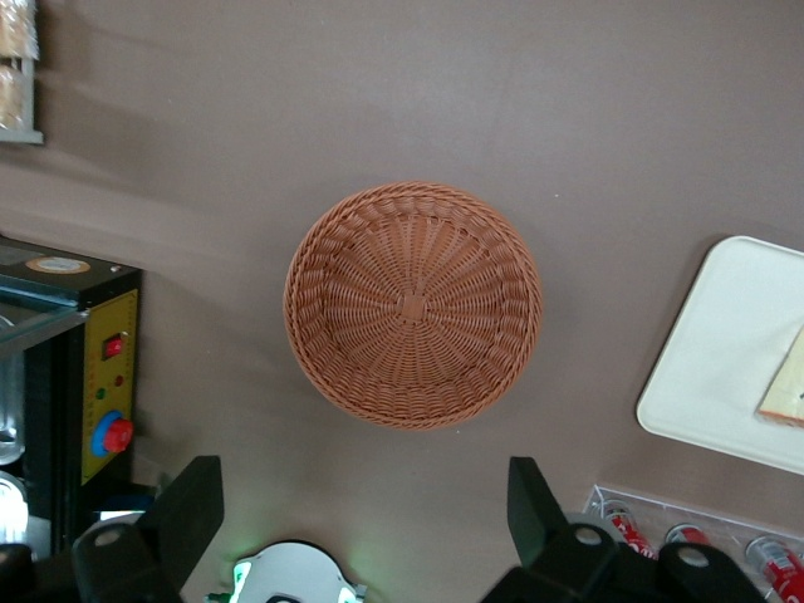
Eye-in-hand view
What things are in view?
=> Wicker basket, white tray, wrapped food, red cans, black and yellow machine, white device, gripper
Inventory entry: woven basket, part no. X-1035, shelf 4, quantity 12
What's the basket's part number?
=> X-1035
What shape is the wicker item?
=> The wicker item is round.
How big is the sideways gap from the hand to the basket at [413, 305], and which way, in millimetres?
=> 25 to the right
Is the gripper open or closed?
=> It's open.
